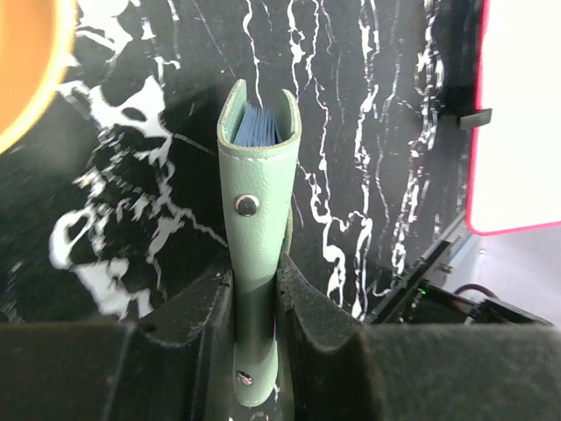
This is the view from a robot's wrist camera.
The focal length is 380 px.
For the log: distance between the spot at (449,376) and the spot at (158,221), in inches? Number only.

5.5

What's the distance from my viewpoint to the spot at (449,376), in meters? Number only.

0.031

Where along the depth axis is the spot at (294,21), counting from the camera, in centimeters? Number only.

18.3

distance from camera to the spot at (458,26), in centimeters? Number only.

33.4

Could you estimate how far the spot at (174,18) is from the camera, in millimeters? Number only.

137

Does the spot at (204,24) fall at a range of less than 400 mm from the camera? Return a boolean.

True

